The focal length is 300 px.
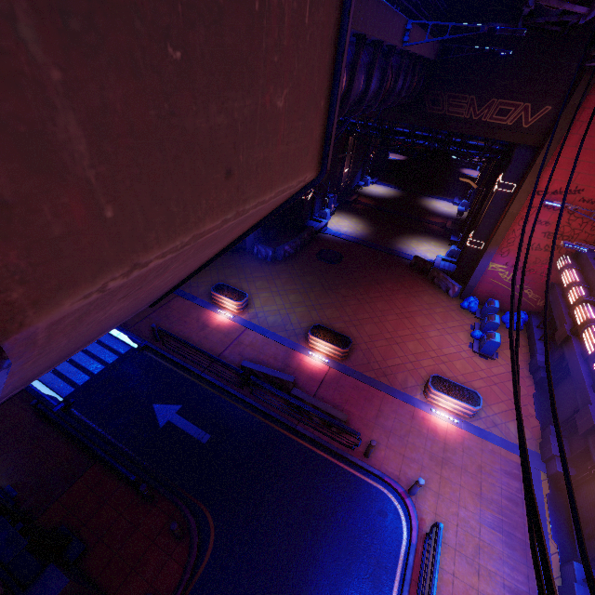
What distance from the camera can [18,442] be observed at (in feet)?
35.3

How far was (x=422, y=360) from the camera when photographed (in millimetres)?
15664

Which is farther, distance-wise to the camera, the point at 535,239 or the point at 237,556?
the point at 535,239

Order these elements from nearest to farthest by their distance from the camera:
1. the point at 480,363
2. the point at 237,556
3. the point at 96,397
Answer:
the point at 237,556
the point at 96,397
the point at 480,363

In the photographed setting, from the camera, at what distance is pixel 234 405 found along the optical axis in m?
12.9

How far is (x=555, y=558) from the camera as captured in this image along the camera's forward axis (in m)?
9.59

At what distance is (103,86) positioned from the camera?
1.05m

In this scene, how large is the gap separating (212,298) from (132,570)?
11.9 meters

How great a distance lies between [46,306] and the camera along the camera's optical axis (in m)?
1.15

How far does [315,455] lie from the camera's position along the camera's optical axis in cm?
1159

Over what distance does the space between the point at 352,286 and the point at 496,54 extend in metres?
14.2

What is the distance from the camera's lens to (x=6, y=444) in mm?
10664

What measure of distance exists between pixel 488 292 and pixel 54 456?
927 inches

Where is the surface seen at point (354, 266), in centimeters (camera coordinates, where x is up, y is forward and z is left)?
(234, 2231, -429)

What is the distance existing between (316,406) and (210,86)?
11955 millimetres

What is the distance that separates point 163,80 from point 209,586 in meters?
11.8

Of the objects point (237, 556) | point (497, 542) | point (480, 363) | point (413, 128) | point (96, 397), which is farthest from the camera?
point (413, 128)

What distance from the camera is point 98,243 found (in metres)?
1.24

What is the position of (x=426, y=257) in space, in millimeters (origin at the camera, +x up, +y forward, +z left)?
(3330, 24500, -10604)

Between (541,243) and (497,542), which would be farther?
(541,243)

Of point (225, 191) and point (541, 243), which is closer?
point (225, 191)

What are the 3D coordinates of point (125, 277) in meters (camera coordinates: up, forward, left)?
(0.10, 1.44, 0.83)

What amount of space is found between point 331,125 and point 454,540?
1274 centimetres
